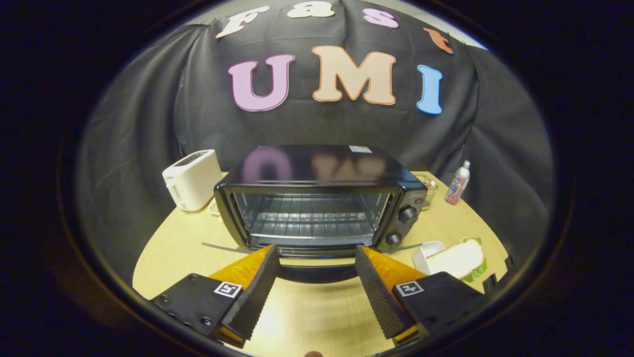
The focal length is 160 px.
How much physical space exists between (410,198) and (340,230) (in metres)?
0.163

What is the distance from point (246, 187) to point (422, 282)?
216mm

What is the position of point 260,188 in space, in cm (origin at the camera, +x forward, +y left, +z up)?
(20.1, 7.8, -0.5)

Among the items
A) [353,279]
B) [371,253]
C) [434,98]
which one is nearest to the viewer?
[371,253]

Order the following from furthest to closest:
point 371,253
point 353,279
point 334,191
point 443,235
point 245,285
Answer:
point 443,235
point 353,279
point 334,191
point 371,253
point 245,285

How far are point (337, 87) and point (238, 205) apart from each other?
1.967 ft

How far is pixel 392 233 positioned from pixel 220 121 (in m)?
0.779

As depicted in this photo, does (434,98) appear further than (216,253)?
Yes

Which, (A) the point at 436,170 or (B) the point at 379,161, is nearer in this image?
(B) the point at 379,161

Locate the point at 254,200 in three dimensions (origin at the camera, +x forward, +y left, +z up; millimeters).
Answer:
(295, 129, -33)

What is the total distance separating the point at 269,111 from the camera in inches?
22.67

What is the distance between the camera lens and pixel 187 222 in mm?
332

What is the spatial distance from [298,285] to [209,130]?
76.9 cm

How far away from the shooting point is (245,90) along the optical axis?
508 millimetres

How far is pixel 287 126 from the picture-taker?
61.9 cm

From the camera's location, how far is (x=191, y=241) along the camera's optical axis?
0.282 meters

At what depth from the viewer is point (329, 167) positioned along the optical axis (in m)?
0.255

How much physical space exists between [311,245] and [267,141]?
0.541 meters

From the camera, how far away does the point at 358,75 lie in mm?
500

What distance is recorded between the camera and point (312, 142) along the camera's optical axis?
66.5cm

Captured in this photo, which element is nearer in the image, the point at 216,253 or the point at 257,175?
the point at 257,175

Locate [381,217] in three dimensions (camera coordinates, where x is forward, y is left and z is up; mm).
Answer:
(258, -103, -64)

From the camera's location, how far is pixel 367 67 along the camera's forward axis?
18.73 inches
